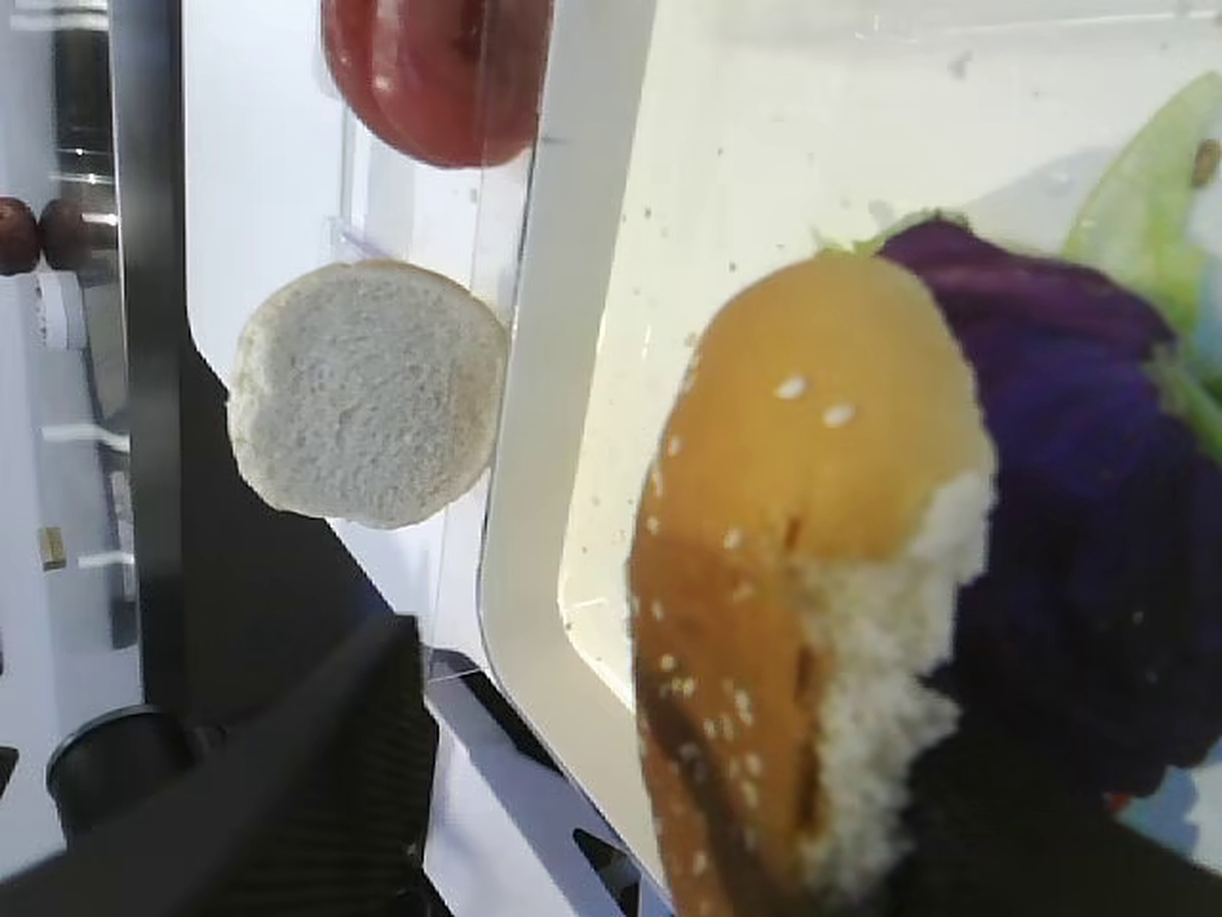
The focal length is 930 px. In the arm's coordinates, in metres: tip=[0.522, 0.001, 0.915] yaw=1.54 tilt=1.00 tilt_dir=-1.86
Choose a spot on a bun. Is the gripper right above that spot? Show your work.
Bun: pixel (371, 363)
Spot straight below the gripper: (1027, 573)
Offset right in the picture ≈ -0.176 m
Offset up in the picture ≈ 0.027 m
Picture right, in the arm's axes = (cos(yaw), sin(yaw)) = (cos(1.54), sin(1.54)) = (0.031, 1.000)
Picture up, in the arm's axes = (-sin(yaw), cos(yaw)) = (-1.000, 0.031)
Move = offset right × picture right + offset up × picture up = -0.176 × (0.031, 1.000) + 0.027 × (-1.000, 0.031) = (-0.032, -0.175) m
New position = tip + move = (0.522, 0.001) + (-0.032, -0.175) = (0.490, -0.174) m
Length of the move = √((-0.032)² + (-0.175)²) = 0.178 m
Lined up (within 0.02 m)? 0.178 ≥ 0.02, so no
